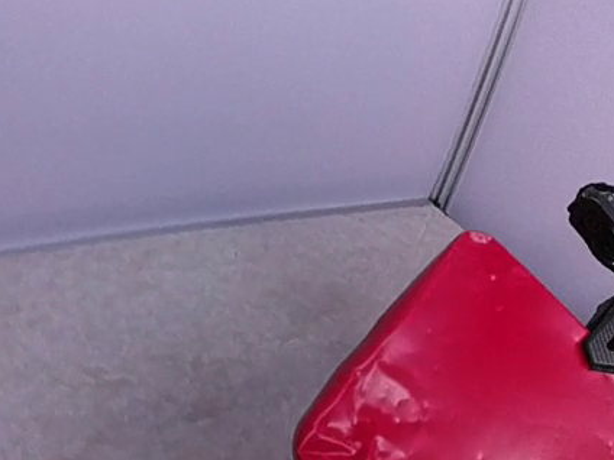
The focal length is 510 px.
How far is the spot at pixel (145, 433) from me, looking through this camera? Give it in centimetres. Round it.
39
From the viewpoint of this shot, is the spot at pixel (283, 301) under 100cm away?
yes
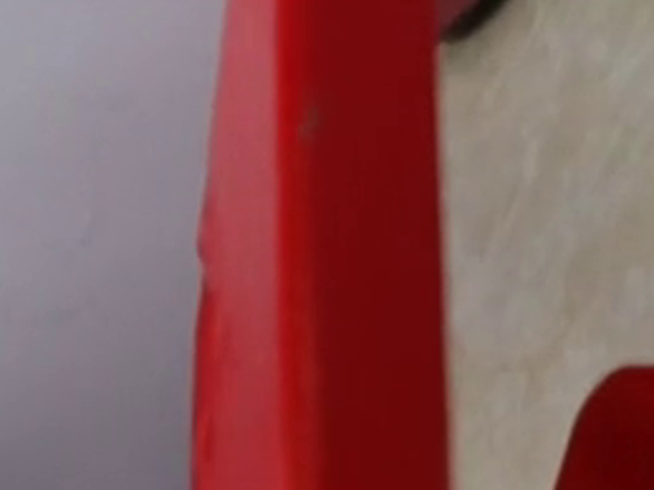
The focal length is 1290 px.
How far is the spot at pixel (175, 104) from me, looking through this camera? Give it in centimetres. Round it.
78
From the viewpoint of this shot, is the spot at pixel (74, 359) under 100cm away?
yes
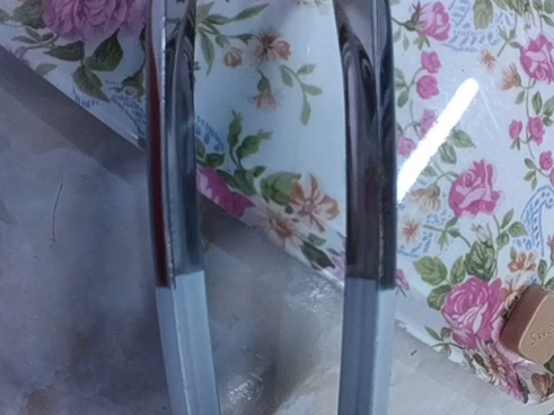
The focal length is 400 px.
How far is the spot at pixel (107, 319) from me, looking through this camera? Give it in centimetres. Round it.
10
From the viewpoint of this shot, is the spot at pixel (77, 362) under 24cm away?
yes
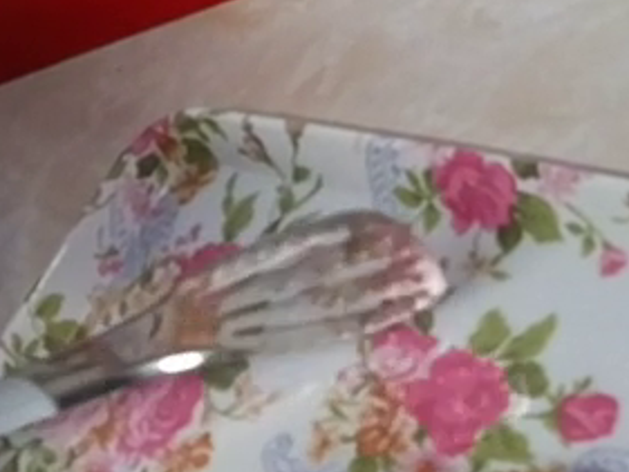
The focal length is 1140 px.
How far is the spot at pixel (368, 106) from me, looking through this camera? Give it in centimetres. Round it.
33
From the viewpoint of this shot, is the spot at pixel (412, 390) under 50cm away?
yes
